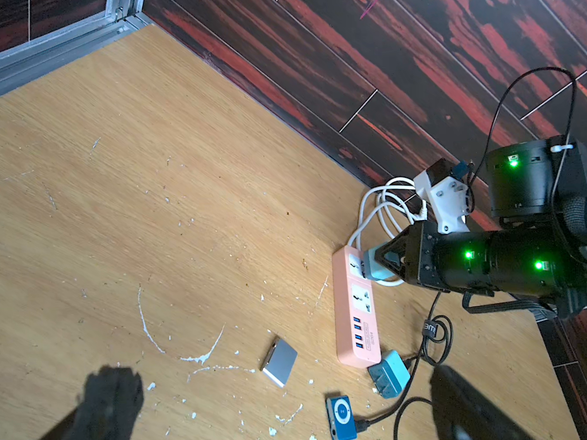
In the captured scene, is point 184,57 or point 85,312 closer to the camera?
point 85,312

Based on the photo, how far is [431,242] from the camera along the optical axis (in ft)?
1.063

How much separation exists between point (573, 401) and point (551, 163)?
0.761 m

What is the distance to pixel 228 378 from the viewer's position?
306mm

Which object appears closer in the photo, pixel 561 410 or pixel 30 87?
pixel 30 87

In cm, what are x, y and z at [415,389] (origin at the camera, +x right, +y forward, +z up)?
(17.3, 44.3, -22.6)

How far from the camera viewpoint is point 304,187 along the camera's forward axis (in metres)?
0.533

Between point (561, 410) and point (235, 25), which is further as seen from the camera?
point (561, 410)

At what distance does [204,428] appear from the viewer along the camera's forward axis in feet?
0.897

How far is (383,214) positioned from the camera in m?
0.633

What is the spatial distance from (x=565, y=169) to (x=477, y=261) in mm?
94

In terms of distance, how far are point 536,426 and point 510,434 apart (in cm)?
68.1

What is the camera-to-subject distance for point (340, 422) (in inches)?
13.38

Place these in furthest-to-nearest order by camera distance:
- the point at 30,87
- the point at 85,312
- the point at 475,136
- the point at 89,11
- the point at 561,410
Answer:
the point at 561,410, the point at 475,136, the point at 89,11, the point at 30,87, the point at 85,312

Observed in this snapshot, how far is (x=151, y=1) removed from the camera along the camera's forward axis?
1.638 ft

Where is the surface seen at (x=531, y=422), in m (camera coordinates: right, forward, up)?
(0.420, 0.560, -0.336)

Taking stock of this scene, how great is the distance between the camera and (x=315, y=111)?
0.582m

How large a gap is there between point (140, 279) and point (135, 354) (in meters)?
0.068

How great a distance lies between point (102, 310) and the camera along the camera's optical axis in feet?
0.891

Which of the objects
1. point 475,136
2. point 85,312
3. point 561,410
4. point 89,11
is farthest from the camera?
point 561,410

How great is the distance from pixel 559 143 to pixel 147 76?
0.515 meters

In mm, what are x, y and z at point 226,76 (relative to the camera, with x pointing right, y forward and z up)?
(-132, 569, 262)

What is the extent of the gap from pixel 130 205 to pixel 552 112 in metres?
0.672
